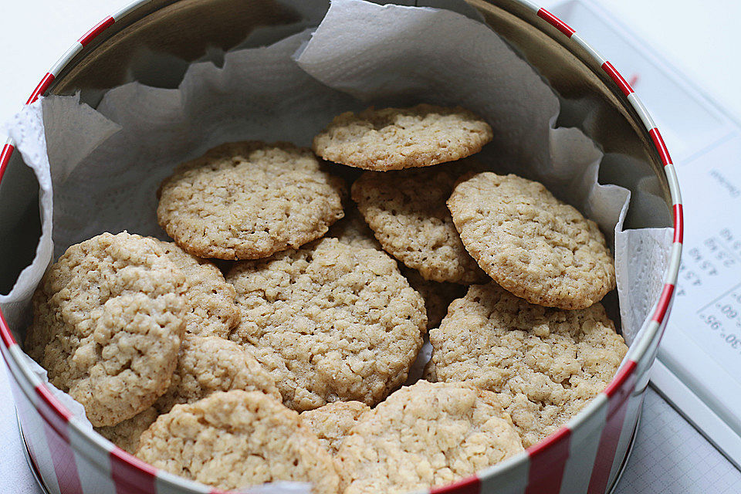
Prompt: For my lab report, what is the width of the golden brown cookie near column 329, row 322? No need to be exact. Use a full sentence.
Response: For the golden brown cookie near column 329, row 322, the width is 67 mm.

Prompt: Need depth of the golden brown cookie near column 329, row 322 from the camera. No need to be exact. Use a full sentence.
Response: The estimated depth of the golden brown cookie near column 329, row 322 from the camera is 397 mm.

